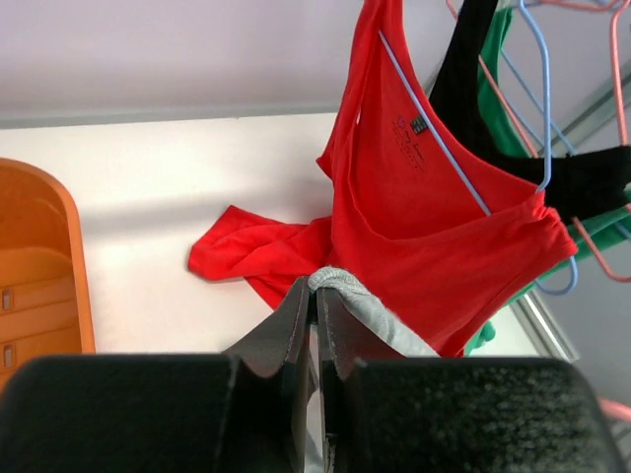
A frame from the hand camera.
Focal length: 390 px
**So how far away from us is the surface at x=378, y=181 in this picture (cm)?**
It's 45.8 cm away.

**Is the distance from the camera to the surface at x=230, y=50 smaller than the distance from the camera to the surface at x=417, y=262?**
no

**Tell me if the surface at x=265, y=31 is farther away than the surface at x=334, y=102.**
no

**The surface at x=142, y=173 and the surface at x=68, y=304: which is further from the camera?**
Looks like the surface at x=142, y=173.

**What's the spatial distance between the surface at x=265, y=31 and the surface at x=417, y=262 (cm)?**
Around 44.3 cm.

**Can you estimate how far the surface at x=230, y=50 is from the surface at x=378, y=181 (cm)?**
Around 34.5 cm.

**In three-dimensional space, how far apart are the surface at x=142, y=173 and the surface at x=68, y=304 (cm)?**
Roughly 22.3 cm in a straight line.

